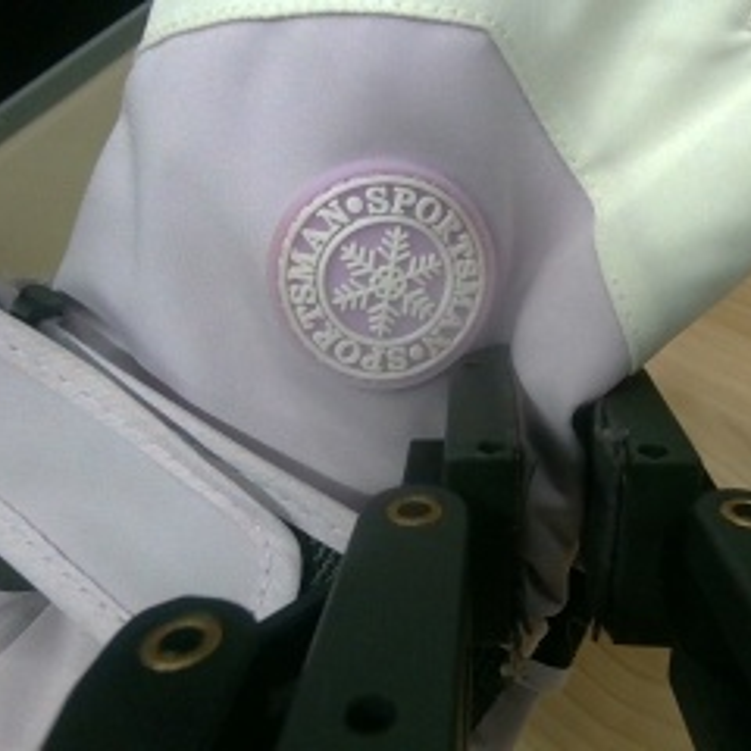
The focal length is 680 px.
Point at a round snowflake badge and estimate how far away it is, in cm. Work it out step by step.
Position in the image: (383, 280)
Endpoints: (280, 278), (489, 278)
Size in pixels = 489 - 280 = 209 px
True size ~ 2.7 cm
Depth = focal length * true size / size in pixels = 680 * 2.7 / 209 = 8.8 cm
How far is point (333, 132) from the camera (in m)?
0.085
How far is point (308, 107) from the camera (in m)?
0.085
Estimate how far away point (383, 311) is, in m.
0.090
